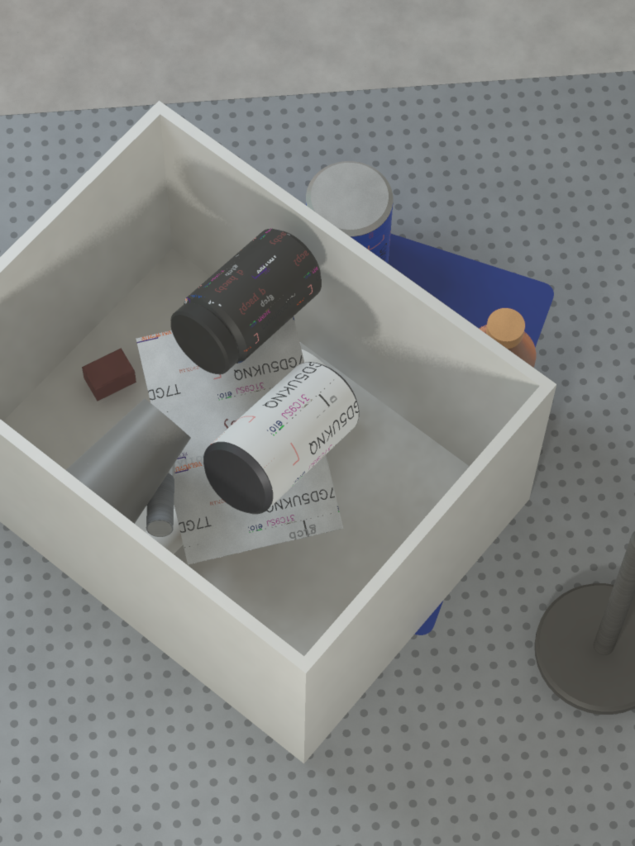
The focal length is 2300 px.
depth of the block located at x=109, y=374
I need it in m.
1.96 m.
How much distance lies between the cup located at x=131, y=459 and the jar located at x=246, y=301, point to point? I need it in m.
0.15 m.
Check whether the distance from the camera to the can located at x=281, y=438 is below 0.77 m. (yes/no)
No.
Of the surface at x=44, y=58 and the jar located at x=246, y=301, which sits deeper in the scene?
The surface at x=44, y=58.
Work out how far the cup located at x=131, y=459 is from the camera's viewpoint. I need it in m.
1.75 m.
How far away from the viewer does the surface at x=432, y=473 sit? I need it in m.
1.95 m.
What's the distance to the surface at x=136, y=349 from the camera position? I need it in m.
2.00 m.
